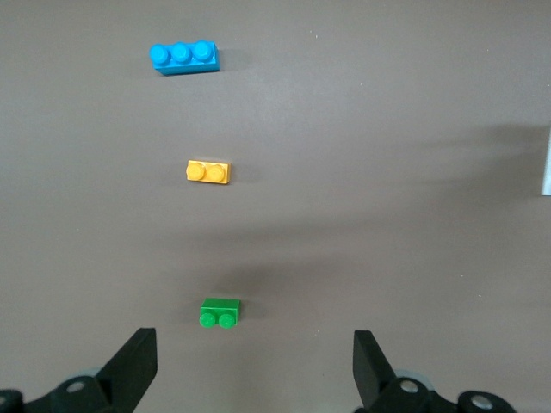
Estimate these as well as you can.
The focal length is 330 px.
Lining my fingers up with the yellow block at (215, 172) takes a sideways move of 8.8 cm left.
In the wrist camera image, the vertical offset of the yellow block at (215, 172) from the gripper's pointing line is 8.9 cm up.
